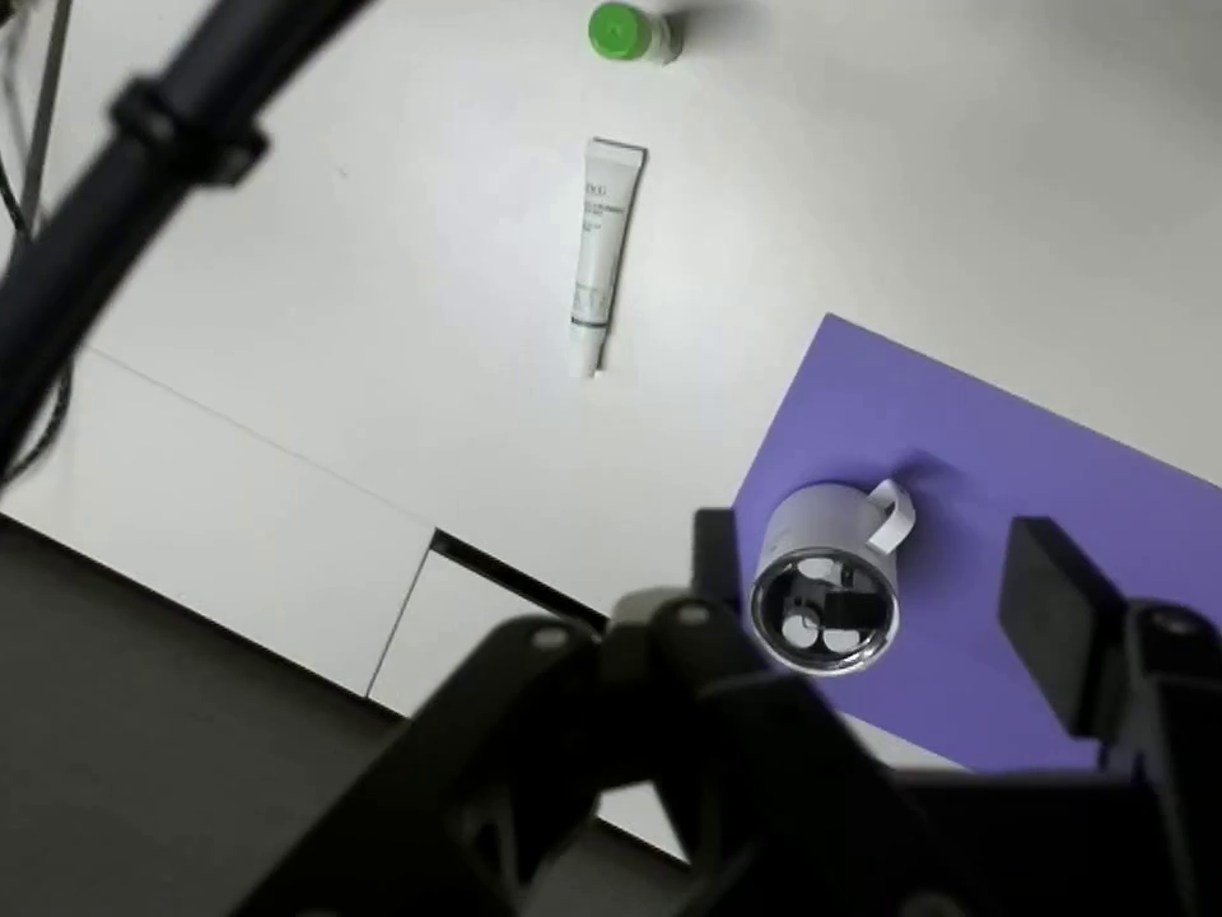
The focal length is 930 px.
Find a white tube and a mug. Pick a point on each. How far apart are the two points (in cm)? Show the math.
White tube: pixel (605, 242), depth ≈ 55.9 cm
Mug: pixel (811, 517), depth ≈ 55.4 cm
Gap in the image plane ≈ 20.5 cm
Depth gap = 55.9 - 55.4 = 0.5 cm
Distance = sqrt(gap in the image plane^2 + depth gap^2) = sqrt(20.5^2 + 0.5^2) = 20.5 cm
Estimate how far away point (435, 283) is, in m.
0.60
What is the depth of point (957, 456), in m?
0.58
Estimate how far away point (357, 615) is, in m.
0.71
